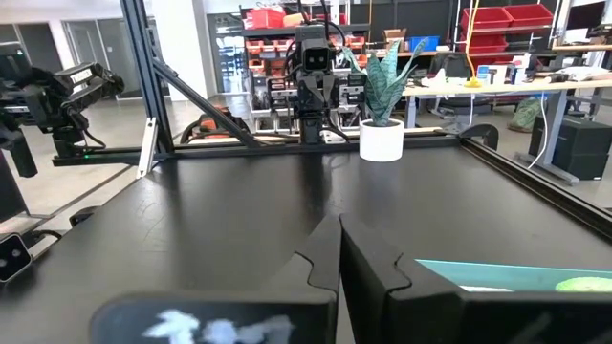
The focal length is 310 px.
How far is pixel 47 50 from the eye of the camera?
4188 millimetres

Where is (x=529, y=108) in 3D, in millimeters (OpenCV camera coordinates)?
(2421, -725, 3397)

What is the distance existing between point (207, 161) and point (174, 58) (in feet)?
13.62

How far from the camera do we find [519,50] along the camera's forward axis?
3689 mm

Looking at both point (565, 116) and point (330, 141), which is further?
point (565, 116)

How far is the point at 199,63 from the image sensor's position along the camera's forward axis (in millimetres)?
4248

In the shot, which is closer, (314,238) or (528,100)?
(314,238)

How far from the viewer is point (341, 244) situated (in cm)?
8.5

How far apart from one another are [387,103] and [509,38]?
4.02 metres

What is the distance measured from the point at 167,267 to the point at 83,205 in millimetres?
2566

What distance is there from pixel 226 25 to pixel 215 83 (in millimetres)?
806

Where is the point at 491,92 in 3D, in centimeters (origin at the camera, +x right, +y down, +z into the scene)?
(119.0, -53.4, 201.4)

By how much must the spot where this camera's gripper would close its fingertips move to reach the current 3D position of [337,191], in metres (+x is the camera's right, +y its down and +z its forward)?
(0.038, 0.011, 0.426)

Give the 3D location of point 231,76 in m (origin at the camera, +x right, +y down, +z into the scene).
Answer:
(-1.105, -1.402, 4.478)

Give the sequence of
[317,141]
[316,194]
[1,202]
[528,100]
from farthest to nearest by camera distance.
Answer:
[528,100] → [1,202] → [317,141] → [316,194]

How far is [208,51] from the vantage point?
14.404ft

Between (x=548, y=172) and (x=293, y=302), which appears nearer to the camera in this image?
(x=293, y=302)

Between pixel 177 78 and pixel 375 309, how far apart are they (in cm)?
73.7

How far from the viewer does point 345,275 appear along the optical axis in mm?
90

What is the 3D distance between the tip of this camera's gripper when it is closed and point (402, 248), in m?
0.30

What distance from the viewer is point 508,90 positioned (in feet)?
6.58

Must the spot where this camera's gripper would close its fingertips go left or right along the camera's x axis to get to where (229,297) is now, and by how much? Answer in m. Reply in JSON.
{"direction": "left", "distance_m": 0.020}

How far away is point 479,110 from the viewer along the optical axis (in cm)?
372.4

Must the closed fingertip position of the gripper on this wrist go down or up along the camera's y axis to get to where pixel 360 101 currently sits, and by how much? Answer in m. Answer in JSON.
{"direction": "up", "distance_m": 0.159}

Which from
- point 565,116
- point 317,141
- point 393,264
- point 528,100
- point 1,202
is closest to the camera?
point 393,264

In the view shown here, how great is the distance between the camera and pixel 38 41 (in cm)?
414.8

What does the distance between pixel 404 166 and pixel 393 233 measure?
0.24m
